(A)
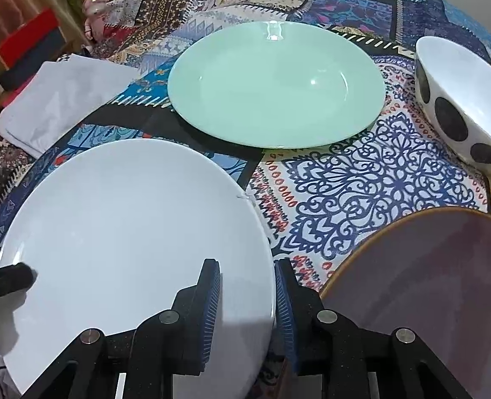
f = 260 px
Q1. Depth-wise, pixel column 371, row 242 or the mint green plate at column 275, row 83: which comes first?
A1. pixel column 371, row 242

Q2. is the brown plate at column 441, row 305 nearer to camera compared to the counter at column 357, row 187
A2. yes

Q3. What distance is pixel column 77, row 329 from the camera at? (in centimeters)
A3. 11.8 cm

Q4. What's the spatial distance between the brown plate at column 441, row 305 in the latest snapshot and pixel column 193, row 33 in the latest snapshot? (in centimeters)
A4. 51.1 cm

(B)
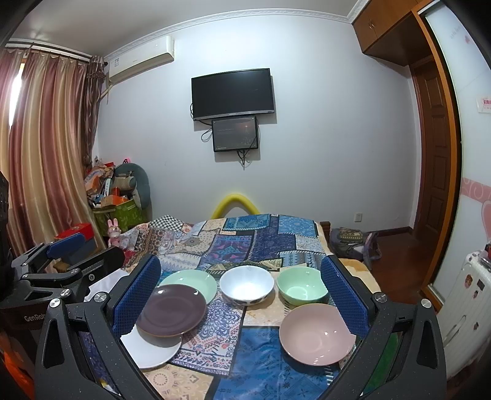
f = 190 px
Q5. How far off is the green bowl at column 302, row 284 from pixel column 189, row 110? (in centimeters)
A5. 172.4 cm

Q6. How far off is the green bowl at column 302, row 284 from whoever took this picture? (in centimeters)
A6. 49.4 cm

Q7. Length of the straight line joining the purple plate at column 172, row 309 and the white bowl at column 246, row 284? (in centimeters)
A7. 22.2 cm

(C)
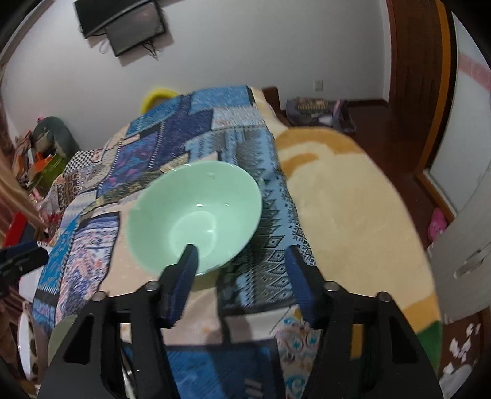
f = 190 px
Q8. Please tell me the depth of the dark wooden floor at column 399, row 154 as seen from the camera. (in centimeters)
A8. 96.4 cm

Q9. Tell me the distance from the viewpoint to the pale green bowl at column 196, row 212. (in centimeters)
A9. 24.4 cm

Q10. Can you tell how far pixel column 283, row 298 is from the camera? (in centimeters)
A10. 13.9 cm

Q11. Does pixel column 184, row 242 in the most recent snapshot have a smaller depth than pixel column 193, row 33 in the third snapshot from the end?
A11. yes

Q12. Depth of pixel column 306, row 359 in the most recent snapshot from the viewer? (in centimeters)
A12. 10.7 cm

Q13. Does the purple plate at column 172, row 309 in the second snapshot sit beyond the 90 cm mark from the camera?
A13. no

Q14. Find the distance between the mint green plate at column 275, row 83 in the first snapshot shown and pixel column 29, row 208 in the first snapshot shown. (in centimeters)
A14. 22.2 cm

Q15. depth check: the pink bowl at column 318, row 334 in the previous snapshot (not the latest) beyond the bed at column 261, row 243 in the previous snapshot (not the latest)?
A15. no

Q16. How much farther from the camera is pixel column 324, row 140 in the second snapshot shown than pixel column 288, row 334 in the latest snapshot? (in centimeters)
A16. 142.4 cm

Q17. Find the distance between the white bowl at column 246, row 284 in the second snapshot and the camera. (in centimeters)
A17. 51.7 cm

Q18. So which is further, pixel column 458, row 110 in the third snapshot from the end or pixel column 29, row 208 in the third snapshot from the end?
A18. pixel column 29, row 208 in the third snapshot from the end

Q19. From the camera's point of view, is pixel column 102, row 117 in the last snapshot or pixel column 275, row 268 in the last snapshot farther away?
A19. pixel column 102, row 117 in the last snapshot

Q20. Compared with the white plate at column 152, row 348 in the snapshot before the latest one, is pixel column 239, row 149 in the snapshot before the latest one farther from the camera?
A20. yes

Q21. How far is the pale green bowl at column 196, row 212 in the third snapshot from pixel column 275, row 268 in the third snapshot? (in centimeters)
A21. 12.9 cm

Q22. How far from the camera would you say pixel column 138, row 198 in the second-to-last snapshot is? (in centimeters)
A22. 169.3 cm

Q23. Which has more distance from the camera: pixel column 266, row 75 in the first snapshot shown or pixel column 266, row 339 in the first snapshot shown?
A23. pixel column 266, row 75 in the first snapshot shown

